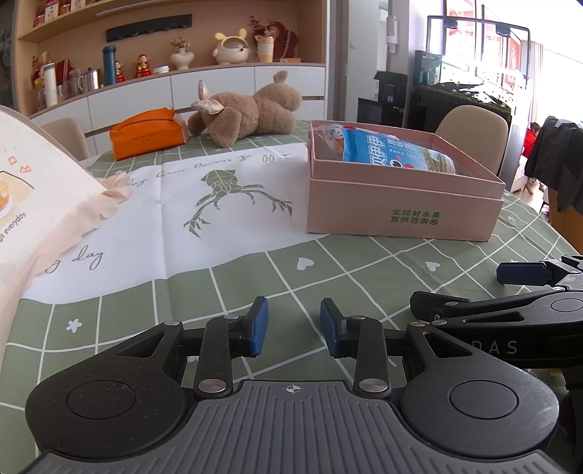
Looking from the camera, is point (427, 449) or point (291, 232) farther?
point (291, 232)

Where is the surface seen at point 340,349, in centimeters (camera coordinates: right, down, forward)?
(1.9, 4.2, 9.8)

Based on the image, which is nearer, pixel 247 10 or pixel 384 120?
pixel 247 10

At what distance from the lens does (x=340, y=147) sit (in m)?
0.318

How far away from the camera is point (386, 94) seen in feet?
6.760

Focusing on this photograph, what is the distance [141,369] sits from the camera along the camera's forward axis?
61 millimetres

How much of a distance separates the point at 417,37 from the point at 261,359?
2680 millimetres

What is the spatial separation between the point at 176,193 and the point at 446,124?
1185 millimetres

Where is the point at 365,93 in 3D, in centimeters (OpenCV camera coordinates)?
(87.9, -173.8, 281.6)

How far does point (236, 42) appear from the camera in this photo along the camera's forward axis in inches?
45.12

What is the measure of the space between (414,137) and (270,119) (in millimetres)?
296

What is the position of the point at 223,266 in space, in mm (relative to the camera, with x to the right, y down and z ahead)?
(-53, 20, 207)

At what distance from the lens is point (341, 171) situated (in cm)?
21.4

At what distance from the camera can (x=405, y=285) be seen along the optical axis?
19.0 cm

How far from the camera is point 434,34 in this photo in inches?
67.89

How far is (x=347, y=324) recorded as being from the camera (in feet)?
0.343

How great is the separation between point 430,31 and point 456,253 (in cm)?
266.8

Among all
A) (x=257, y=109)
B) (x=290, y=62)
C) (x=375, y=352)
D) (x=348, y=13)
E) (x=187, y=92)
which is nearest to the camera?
(x=375, y=352)

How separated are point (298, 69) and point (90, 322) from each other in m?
1.475

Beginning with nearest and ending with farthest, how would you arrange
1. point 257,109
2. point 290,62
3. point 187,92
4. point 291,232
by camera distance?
point 291,232
point 257,109
point 187,92
point 290,62

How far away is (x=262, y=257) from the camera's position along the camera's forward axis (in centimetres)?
21.6

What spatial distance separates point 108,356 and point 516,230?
39.3 cm

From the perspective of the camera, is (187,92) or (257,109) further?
(187,92)
